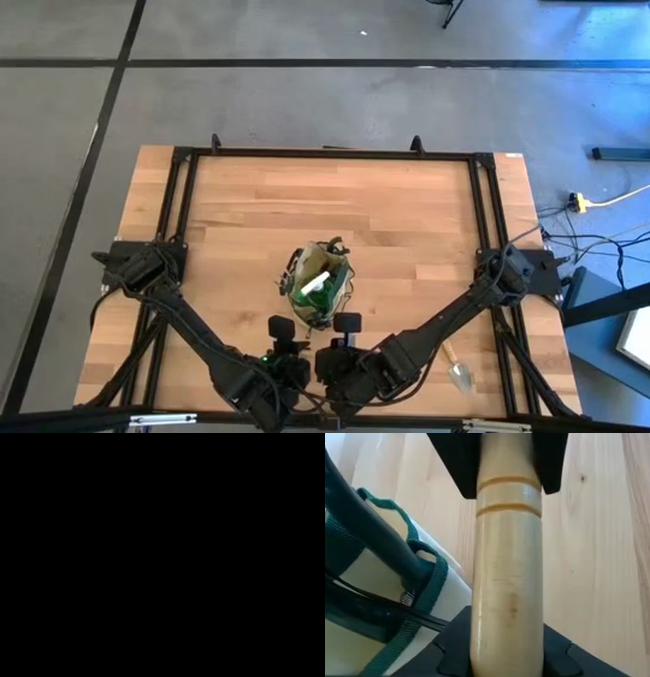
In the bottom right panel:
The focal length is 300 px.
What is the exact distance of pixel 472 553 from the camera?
10.27 inches

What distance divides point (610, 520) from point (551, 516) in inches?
1.67

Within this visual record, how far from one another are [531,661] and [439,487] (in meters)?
0.27

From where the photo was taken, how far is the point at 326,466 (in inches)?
3.76

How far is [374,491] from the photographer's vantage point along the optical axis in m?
0.37

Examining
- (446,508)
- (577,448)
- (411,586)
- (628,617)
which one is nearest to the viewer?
(411,586)

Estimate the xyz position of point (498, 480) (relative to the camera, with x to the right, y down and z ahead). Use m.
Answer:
(0.003, -0.018, 0.073)

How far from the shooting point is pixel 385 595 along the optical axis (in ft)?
0.42

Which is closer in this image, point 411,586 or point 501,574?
point 501,574

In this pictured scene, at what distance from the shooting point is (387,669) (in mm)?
121

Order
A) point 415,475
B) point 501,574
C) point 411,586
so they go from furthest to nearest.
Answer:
point 415,475, point 411,586, point 501,574

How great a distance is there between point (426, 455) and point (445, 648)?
308 mm

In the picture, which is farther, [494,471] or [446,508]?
[446,508]

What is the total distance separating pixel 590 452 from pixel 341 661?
0.23 meters

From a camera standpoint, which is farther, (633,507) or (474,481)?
(633,507)

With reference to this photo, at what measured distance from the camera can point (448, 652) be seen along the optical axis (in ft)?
0.22

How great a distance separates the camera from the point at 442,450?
0.07 metres

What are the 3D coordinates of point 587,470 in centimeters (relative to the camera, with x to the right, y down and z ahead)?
(7.6, -6.5, 23.7)

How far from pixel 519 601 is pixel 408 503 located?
285 millimetres

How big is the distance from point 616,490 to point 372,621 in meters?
0.19

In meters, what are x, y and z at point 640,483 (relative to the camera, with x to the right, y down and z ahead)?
(0.104, -0.049, 0.214)

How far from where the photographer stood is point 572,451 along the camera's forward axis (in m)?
0.25

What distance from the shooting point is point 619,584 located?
0.20m
